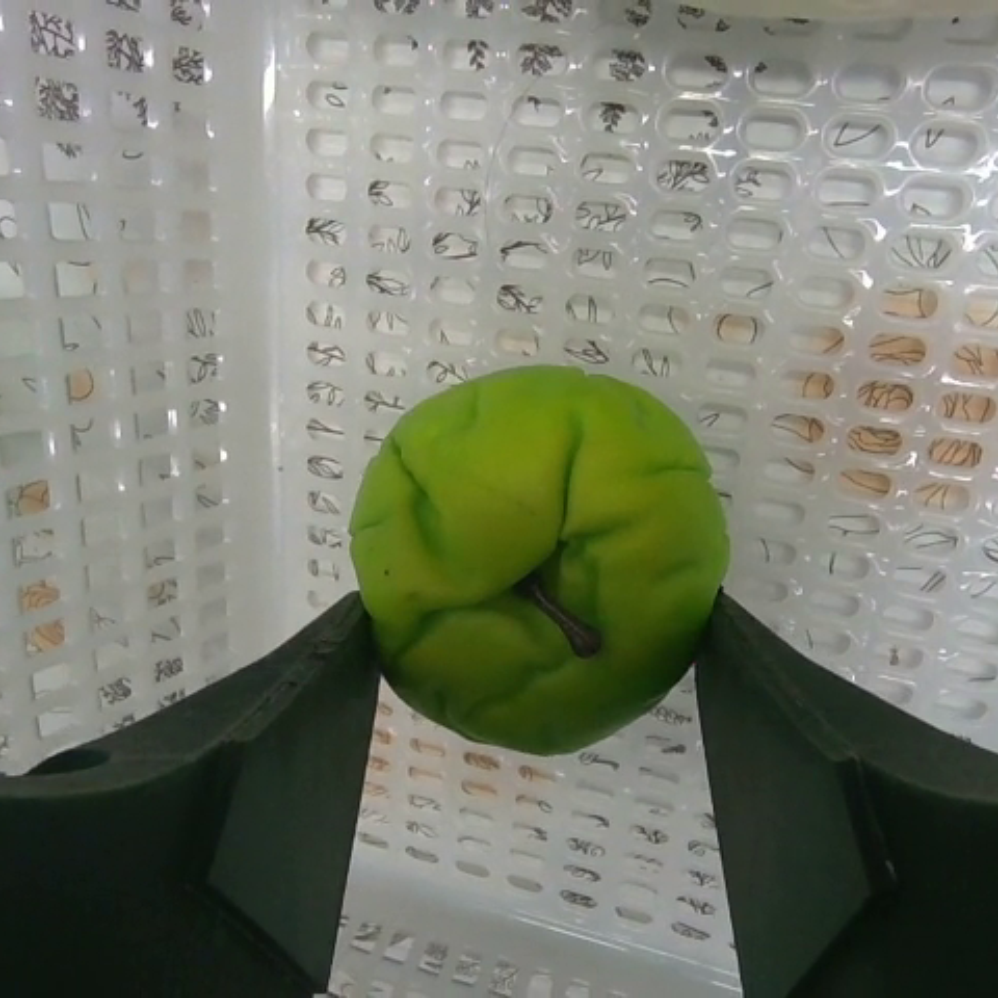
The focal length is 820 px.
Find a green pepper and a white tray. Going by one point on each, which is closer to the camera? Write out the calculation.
Green pepper: at (539, 552), depth ≈ 12.0 cm
White tray: at (963, 252), depth ≈ 15.5 cm
Depths: 12.0 < 15.5
Answer: green pepper
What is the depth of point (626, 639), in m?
0.124
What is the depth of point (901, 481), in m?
0.171
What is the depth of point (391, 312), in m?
0.188
